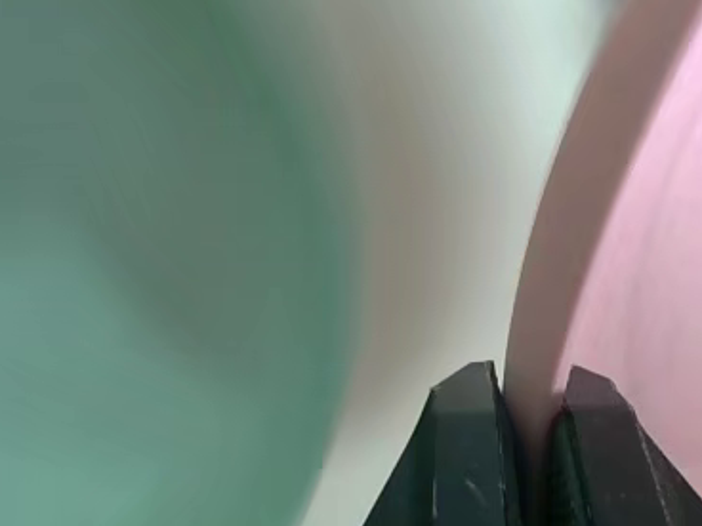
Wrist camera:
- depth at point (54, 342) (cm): 14.4
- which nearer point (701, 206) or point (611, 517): point (611, 517)
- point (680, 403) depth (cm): 12.9
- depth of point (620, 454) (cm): 7.1
